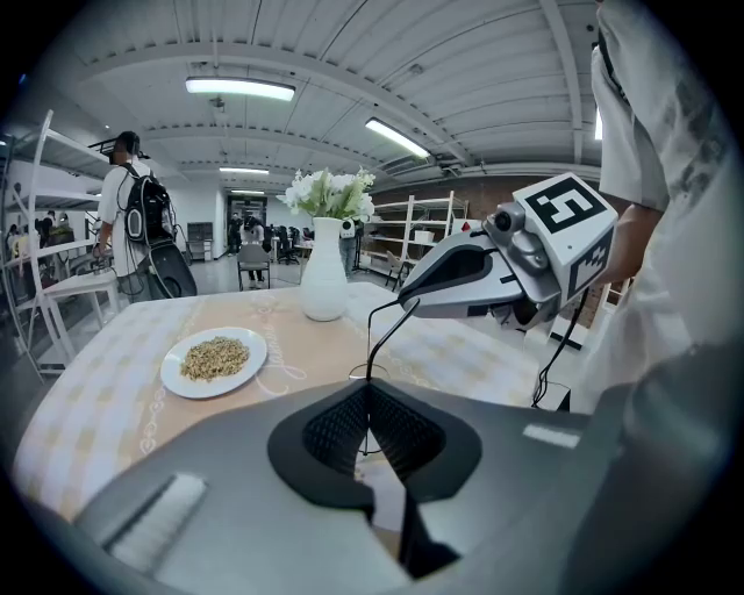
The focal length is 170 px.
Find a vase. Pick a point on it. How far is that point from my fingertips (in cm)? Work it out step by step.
Where the fingertips would meet: at (378, 372), depth ≈ 11.0 cm
Vase: at (323, 279), depth ≈ 32.5 cm
Forward = object depth - fingertip depth = 32.5 - 11.0 = 21.5 cm
Right of the fingertips ≈ -8.8 cm
Down from the fingertips ≈ -7.8 cm
Straight-line distance = √(forward² + right² + down²) = √(21.5² + (-8.8)² + (-7.8)²) = 24.5 cm
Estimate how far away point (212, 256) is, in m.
4.333
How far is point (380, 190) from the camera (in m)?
4.895
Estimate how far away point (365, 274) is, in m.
4.702
